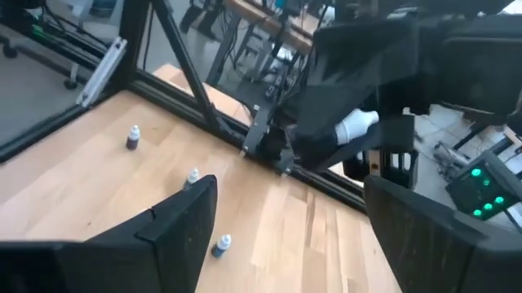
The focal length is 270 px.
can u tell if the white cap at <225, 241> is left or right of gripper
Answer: My answer: left.
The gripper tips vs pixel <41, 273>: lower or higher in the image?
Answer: The gripper tips are higher in the image.
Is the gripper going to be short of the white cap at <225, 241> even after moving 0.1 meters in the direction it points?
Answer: Yes.
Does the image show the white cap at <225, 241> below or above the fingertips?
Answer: In the image, the white cap at <225, 241> is below the fingertips.
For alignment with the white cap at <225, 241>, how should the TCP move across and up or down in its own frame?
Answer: It's 0.062 meters to the left and 0.210 meters down in the gripper's frame.
